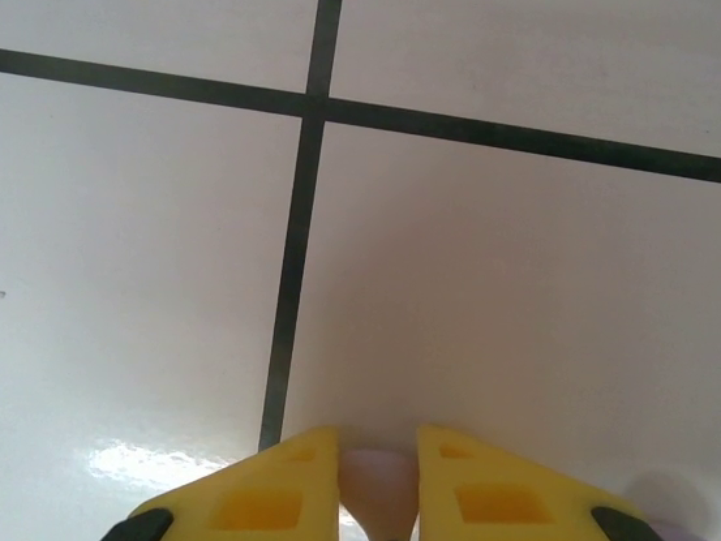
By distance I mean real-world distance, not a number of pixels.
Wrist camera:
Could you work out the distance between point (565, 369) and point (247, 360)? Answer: about 0.057 m
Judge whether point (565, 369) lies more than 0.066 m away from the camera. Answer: yes
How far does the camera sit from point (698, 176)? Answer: about 0.082 m
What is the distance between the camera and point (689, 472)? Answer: about 0.090 m
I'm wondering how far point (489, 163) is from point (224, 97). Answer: about 0.046 m
